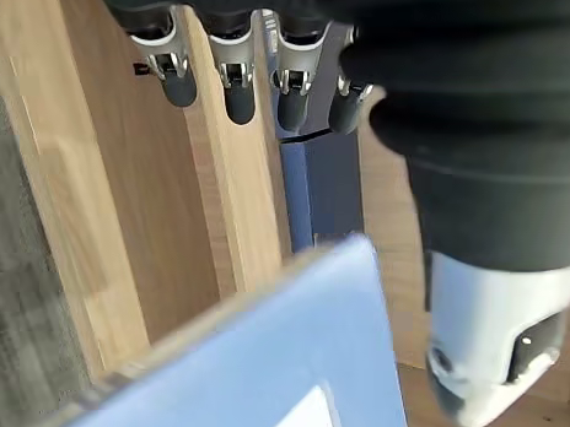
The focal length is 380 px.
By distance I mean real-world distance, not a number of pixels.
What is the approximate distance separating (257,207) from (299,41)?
1.119ft

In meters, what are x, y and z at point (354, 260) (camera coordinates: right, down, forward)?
(0.044, 0.031, 0.250)

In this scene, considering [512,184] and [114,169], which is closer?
[512,184]

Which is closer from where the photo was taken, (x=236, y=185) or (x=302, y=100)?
(x=302, y=100)

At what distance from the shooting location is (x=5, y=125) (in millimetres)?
618

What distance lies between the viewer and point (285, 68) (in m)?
0.158

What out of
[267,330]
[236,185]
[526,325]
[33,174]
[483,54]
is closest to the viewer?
[483,54]

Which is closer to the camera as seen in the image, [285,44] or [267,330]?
[285,44]

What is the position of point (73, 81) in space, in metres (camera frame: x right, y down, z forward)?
(-0.373, -0.232, 0.657)

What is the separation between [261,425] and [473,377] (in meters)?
0.154

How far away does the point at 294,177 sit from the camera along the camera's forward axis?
0.524 meters

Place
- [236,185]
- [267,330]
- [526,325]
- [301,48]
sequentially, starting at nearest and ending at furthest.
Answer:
[526,325] < [301,48] < [267,330] < [236,185]

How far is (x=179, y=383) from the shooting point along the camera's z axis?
0.170 m

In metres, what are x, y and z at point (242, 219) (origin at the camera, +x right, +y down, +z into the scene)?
(-0.051, 0.006, 0.452)

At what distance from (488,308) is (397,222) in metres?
0.642

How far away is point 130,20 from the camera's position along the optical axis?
105mm

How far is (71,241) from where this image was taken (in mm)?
661

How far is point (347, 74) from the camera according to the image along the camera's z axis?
0.070m

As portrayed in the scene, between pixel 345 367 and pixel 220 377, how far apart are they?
9.8 cm

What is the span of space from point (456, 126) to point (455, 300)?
0.035m

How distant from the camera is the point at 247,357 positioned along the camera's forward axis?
0.195 metres

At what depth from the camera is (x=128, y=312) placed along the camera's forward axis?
755mm

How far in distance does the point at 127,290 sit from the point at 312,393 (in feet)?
2.038
